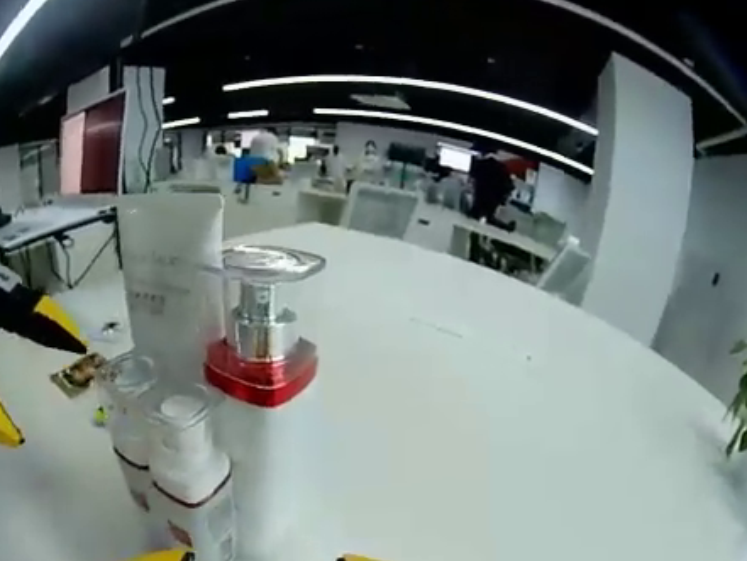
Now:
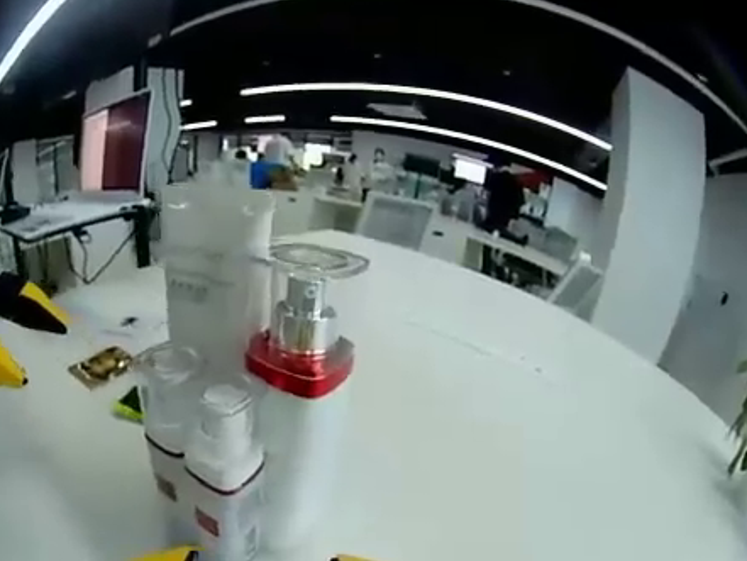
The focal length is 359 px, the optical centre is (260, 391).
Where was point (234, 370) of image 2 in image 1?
[193, 380]
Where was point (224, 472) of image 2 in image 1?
[188, 484]
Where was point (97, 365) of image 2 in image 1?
[78, 372]
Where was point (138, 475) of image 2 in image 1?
[114, 486]
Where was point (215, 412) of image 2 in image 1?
[173, 426]
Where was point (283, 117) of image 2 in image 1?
[266, 112]
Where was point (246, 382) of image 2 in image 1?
[204, 392]
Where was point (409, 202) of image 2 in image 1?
[393, 192]
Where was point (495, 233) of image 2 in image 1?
[482, 219]
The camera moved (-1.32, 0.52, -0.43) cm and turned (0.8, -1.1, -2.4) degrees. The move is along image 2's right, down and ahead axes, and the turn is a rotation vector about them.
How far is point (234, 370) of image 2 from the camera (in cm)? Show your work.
Match in image 1: (193, 380)
Lens distortion: small
Corrected for the turn = (193, 380) rotated by (-0.8, 1.1, 2.4) degrees = (201, 382)
Parallax in x = 201 - 234 = -33 px
Pixels from centre = 201 - 260 = -59 px
Depth = (focal length * move right - pixels from centre * move ahead) / parallax = (359 * (-1.32) - (-59) * (-0.43)) / (-33) = (-473.88 - 25.37) / (-33) = -499.25 / (-33) = 15.1 cm
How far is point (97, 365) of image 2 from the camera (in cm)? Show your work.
Match in image 1: (78, 372)
Lens distortion: too large to triangulate
Depth by eye: about 36.4 cm
